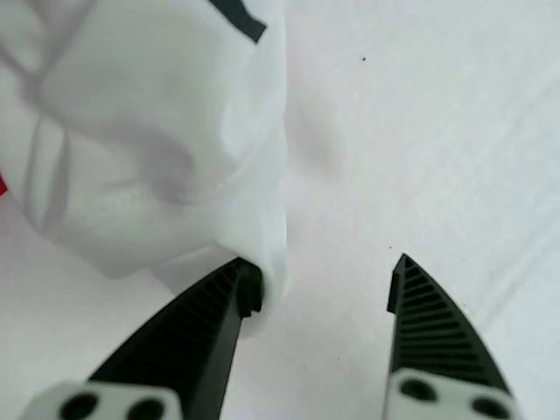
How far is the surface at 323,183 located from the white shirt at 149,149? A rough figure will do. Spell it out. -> six centimetres
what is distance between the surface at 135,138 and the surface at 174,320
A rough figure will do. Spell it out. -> six centimetres
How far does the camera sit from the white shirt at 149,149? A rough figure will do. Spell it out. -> thirteen centimetres
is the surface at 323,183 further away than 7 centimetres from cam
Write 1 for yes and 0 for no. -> 1
